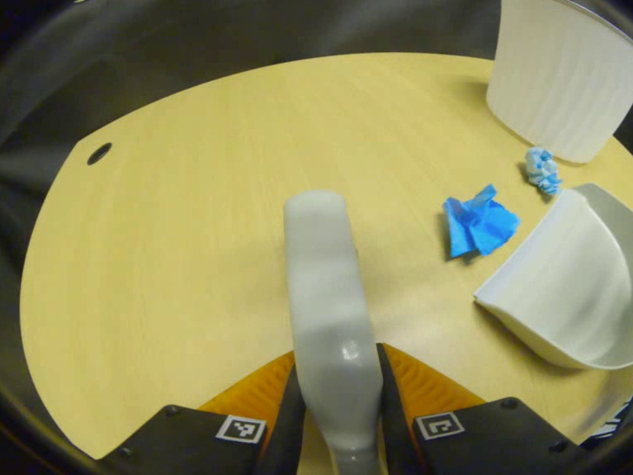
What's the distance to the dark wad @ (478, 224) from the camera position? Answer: I'd estimate 16.4 cm.
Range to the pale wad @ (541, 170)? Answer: Maybe 18.1 cm.
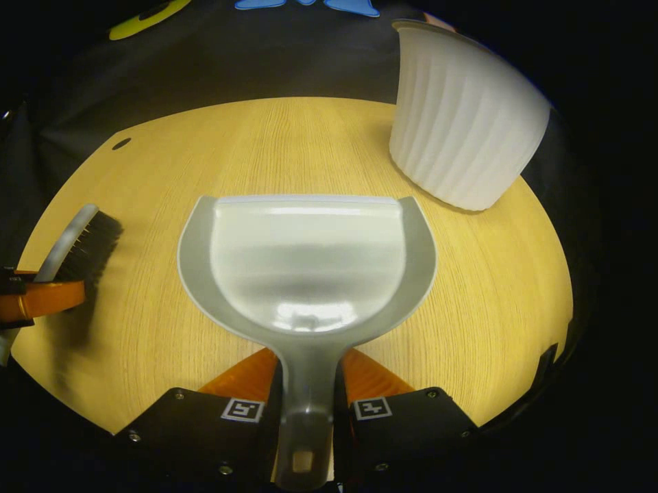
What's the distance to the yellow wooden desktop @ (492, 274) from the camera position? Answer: I'd estimate 19.1 cm.
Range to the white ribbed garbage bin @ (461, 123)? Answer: Maybe 13.8 cm.
